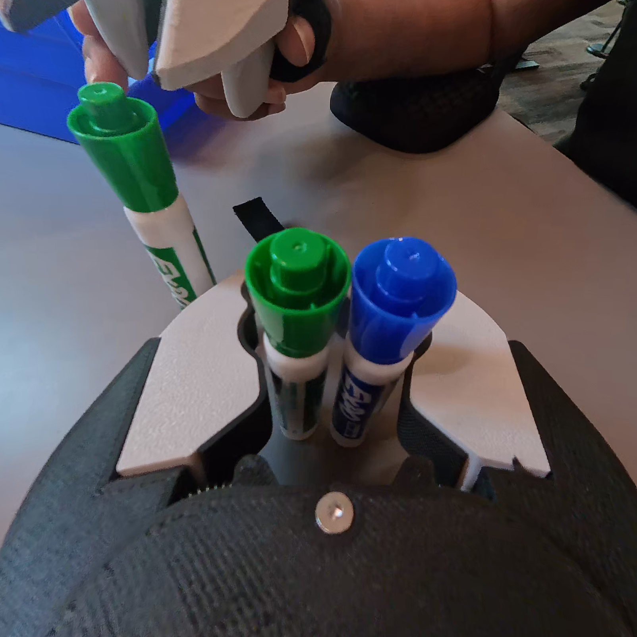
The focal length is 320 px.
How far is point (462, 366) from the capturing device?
0.265 ft

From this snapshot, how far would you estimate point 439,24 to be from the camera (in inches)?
10.02

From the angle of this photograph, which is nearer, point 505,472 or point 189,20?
point 505,472

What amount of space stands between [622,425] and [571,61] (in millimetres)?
3408

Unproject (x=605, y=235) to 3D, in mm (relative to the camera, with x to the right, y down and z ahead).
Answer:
(224, -65, 232)

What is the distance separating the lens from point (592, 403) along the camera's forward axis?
167 millimetres

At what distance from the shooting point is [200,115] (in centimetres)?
27.9

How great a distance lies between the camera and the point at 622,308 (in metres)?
0.198

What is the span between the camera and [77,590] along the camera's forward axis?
47mm

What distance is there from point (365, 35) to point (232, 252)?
8.00 inches

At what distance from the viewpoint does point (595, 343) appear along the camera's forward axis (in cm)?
18.4

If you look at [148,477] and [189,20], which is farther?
[189,20]

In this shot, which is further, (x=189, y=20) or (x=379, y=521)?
(x=189, y=20)

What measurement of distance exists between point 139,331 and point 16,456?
0.066 metres

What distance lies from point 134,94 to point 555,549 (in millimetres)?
285

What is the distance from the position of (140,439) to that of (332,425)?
9.0cm

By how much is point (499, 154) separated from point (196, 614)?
35.3cm

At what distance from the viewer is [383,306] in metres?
0.060

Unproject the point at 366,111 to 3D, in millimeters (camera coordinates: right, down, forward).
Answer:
(43, -185, 268)

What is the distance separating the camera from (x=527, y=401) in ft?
0.235

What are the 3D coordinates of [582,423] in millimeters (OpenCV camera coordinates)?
(56, 22, 67)
